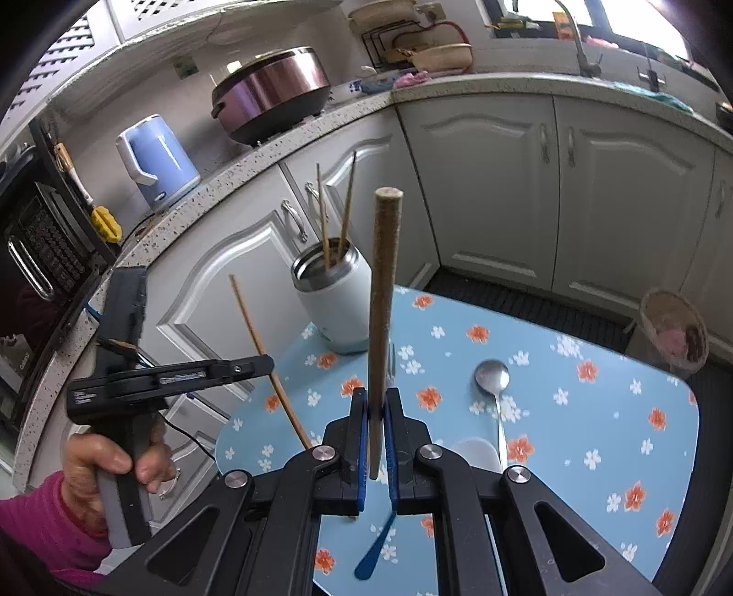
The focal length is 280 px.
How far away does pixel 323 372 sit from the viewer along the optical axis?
0.382 meters

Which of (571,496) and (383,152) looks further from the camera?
(383,152)

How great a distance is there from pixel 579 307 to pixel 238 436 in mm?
1060

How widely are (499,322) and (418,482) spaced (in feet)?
1.018

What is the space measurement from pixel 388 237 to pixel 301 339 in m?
0.389

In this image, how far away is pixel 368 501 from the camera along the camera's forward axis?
0.250m

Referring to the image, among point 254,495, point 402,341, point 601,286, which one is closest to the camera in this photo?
point 254,495

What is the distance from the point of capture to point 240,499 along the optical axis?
56mm

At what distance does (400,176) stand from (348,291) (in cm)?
62.6

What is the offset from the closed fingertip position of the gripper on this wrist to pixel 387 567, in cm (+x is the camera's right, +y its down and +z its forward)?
(1.6, 19.5, 6.8)

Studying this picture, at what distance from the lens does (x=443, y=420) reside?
28.4 centimetres

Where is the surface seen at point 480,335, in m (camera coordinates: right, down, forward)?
(0.139, 0.012, 0.335)

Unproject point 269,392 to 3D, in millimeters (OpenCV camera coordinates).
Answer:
(-146, 98, 391)

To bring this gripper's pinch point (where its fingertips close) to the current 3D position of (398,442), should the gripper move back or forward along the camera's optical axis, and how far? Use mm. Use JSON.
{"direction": "back", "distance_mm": 45}

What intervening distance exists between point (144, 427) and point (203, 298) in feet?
1.188

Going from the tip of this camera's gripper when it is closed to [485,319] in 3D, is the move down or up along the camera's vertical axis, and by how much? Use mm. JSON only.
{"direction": "up", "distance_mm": 44}

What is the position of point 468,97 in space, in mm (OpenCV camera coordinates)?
(254, -580, 511)

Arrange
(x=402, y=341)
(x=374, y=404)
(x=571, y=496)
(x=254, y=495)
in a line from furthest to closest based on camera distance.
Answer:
1. (x=402, y=341)
2. (x=571, y=496)
3. (x=374, y=404)
4. (x=254, y=495)

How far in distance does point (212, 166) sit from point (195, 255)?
21.56 inches

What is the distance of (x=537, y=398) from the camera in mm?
258

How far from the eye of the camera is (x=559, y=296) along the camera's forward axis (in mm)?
835

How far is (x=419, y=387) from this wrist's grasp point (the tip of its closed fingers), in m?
0.201

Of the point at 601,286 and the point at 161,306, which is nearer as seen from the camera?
the point at 161,306

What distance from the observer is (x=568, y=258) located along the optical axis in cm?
70.1

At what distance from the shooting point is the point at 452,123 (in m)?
0.606

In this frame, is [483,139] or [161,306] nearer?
[161,306]

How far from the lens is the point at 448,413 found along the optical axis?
28.6 cm
